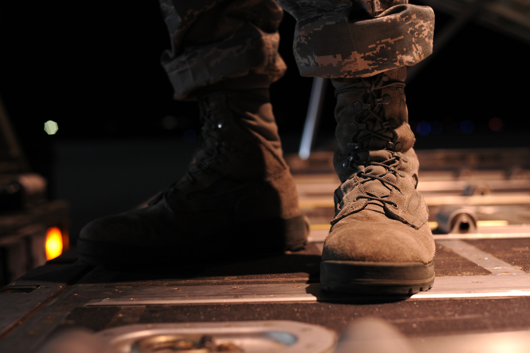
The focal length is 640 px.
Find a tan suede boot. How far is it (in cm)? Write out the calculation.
Position in the image: (212, 197)
Edge pixels: (96, 264), (281, 147)
Apparent size = √((281 − 96)² + (264 − 147)²) = 219 px
Physical size ≈ 26.7 cm
Distance from the camera = focal length × physical size ÷ apparent size = 640 × 26.7 ÷ 219 = 78.0 cm
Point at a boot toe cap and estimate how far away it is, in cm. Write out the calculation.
Position in the image: (378, 242)
Edge pixels: (325, 241), (433, 243)
Apparent size = √((433 − 325)² + (243 − 241)²) = 108 px
Physical size ≈ 10.4 cm
Distance from the camera = focal length × physical size ÷ apparent size = 640 × 10.4 ÷ 108 = 61.6 cm
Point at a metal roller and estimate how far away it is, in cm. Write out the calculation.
Position in the image: (456, 220)
Edge pixels: (436, 218), (476, 221)
Apparent size = √((476 − 436)² + (221 − 218)²) = 40 px
Physical size ≈ 5.8 cm
Distance from the camera = focal length × physical size ÷ apparent size = 640 × 5.8 ÷ 40 = 92.8 cm
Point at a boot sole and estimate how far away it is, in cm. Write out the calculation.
Position in the image: (210, 249)
Edge pixels: (81, 260), (307, 233)
Apparent size = √((307 − 81)² + (260 − 233)²) = 228 px
Physical size ≈ 27.4 cm
Distance from the camera = focal length × physical size ÷ apparent size = 640 × 27.4 ÷ 228 = 76.9 cm
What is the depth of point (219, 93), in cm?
79.8
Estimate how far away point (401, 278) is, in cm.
60.5
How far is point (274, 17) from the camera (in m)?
0.832
